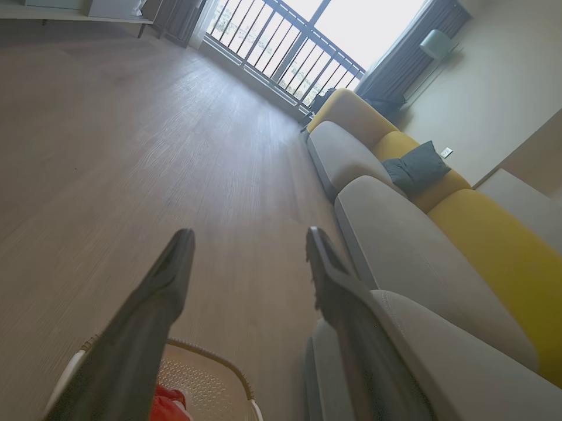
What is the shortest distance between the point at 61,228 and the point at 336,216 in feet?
4.573

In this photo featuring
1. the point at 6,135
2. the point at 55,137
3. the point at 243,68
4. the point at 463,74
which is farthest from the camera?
the point at 243,68

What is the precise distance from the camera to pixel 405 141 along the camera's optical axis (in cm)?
241.7

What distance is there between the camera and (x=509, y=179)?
5.827 ft

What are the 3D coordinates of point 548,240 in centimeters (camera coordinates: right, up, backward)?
(130.6, -14.8, -145.2)

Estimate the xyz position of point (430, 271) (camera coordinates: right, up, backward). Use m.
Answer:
(0.530, -0.218, -1.064)

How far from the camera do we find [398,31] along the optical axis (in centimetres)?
315.2

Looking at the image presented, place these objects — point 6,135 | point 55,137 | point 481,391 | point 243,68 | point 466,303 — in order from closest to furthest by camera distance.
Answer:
point 481,391 < point 6,135 < point 55,137 < point 466,303 < point 243,68

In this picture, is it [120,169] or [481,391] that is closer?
[481,391]

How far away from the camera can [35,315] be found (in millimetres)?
491

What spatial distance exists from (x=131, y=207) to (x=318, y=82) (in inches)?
122.07

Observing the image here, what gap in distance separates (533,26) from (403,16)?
1.257m

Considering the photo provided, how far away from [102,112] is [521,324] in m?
1.854

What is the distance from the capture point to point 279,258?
1124 mm

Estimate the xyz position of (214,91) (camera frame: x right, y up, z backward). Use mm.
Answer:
(-532, 952, -2226)

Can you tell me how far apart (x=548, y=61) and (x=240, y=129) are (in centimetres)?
221.2

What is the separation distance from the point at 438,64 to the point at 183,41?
2604 millimetres

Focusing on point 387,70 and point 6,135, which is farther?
point 387,70

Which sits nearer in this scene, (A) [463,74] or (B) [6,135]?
(B) [6,135]

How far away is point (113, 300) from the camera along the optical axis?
1.986ft

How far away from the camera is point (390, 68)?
3.156 meters

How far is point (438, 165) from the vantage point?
1830 mm

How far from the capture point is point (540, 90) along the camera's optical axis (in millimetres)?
1972
